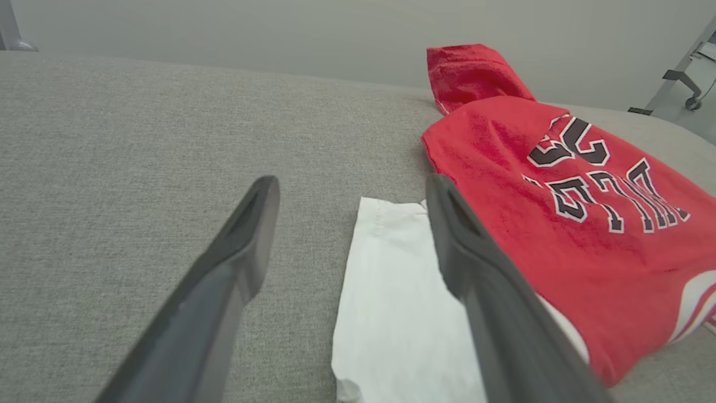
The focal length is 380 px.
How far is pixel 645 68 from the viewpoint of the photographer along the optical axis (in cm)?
71.2

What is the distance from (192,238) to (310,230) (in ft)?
0.223

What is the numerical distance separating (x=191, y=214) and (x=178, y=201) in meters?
0.014

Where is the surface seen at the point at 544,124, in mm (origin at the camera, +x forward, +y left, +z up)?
(339, -167, 70)

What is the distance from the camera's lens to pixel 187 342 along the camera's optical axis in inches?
2.47

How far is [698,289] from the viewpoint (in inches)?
9.32

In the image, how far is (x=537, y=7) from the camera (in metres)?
0.594

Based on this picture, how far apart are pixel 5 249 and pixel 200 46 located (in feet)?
1.587

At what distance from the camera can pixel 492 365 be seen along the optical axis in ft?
0.220

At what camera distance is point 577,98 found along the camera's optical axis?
74.4 cm

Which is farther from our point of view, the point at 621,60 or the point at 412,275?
the point at 621,60

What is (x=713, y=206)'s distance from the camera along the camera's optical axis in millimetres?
334

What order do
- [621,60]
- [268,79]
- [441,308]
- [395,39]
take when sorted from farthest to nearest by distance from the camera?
1. [621,60]
2. [395,39]
3. [268,79]
4. [441,308]

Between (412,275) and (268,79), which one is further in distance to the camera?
(268,79)

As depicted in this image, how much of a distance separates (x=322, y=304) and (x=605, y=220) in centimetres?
20.7

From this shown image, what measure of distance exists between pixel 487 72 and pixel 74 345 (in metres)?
0.378

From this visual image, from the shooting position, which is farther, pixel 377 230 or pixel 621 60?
pixel 621 60

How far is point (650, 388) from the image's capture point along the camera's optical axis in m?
0.217

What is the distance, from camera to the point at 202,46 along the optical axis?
56.5 cm

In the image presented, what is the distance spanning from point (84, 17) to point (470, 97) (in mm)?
571

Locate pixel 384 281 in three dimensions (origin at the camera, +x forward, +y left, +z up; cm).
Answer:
(21.4, -1.4, -4.4)

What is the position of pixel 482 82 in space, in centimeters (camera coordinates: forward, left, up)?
(37.4, -12.5, 12.1)

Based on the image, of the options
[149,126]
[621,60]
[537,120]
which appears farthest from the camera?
[621,60]
